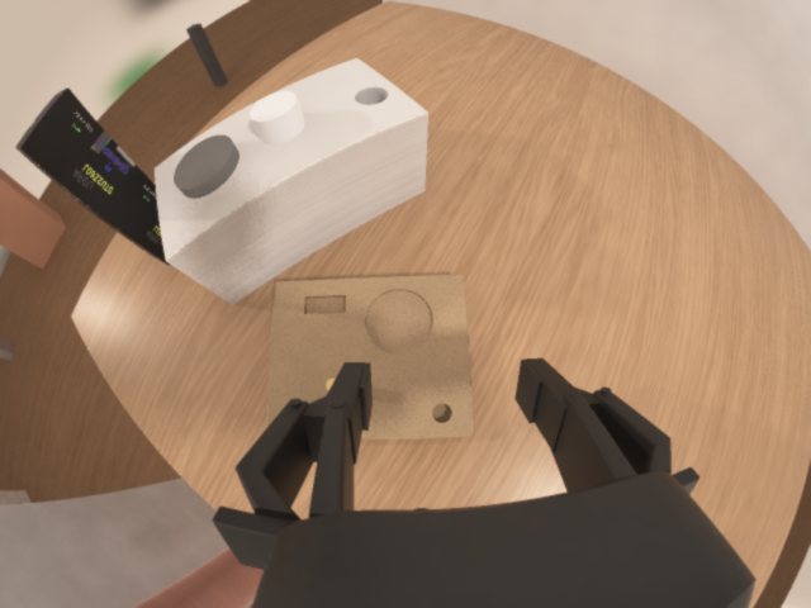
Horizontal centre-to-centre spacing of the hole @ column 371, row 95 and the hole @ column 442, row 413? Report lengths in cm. 18.9 cm.
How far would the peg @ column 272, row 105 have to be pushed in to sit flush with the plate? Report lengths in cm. 1.9 cm.
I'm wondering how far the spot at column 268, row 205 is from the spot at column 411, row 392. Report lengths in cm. 13.4 cm.
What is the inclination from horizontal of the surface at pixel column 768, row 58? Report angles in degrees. 90 degrees.
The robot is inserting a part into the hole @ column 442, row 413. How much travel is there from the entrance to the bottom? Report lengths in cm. 0.6 cm.
